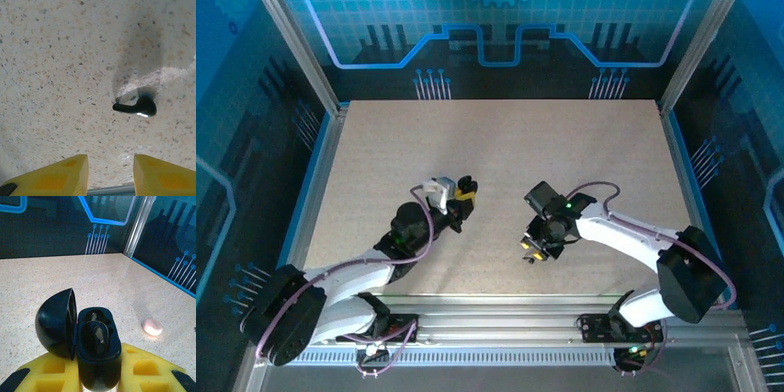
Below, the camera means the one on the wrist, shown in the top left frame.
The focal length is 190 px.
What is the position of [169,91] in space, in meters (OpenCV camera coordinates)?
(0.048, -0.005, 0.124)

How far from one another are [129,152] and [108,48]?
0.335ft

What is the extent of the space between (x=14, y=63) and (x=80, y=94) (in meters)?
0.060

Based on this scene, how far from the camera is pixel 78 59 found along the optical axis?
5.25 inches

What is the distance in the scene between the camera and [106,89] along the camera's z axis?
0.141 meters

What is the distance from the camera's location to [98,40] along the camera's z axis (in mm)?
120

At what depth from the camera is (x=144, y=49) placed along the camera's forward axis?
4.45 inches

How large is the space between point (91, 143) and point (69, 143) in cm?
2.7

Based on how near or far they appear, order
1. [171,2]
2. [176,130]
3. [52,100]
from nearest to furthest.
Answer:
[171,2] → [176,130] → [52,100]

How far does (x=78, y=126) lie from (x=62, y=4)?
4.12 inches

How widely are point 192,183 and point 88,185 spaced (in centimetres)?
20.2

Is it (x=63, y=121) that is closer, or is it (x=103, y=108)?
(x=103, y=108)

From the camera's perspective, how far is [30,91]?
0.170 meters

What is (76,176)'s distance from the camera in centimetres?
6.9

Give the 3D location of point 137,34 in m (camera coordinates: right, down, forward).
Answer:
(0.023, -0.038, 0.109)

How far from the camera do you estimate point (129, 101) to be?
14.1 centimetres

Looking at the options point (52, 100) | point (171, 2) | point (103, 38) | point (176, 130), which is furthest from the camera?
point (52, 100)

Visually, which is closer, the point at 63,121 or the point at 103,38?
the point at 103,38

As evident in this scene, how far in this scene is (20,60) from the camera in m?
0.152

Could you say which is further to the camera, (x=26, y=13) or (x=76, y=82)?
(x=76, y=82)

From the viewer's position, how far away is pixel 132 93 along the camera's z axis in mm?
136

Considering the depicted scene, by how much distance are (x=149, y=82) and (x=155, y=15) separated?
4.4cm

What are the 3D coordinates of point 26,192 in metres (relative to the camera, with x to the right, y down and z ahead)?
(-0.022, 0.030, 0.060)
